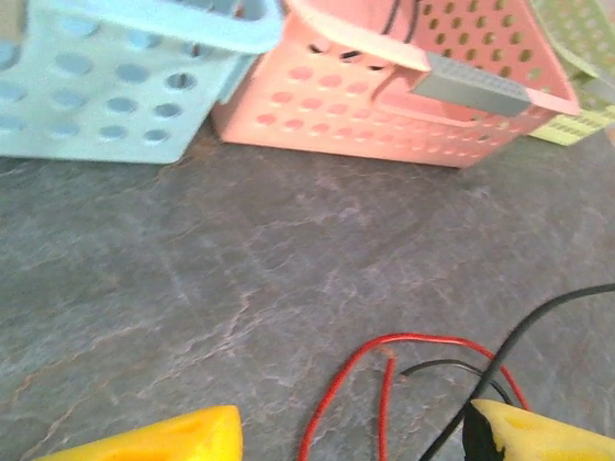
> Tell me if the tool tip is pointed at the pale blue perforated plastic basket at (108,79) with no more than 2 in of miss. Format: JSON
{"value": false}
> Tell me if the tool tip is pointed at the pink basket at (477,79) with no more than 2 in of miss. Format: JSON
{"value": false}
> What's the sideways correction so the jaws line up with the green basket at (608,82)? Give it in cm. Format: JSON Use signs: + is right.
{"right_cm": 19.2}
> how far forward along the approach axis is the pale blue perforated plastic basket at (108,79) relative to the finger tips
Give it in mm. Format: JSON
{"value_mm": 65}
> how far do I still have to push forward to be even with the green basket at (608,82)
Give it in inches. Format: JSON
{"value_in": 11.2}
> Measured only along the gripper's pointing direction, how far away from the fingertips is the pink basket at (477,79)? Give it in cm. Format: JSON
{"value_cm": 13.6}
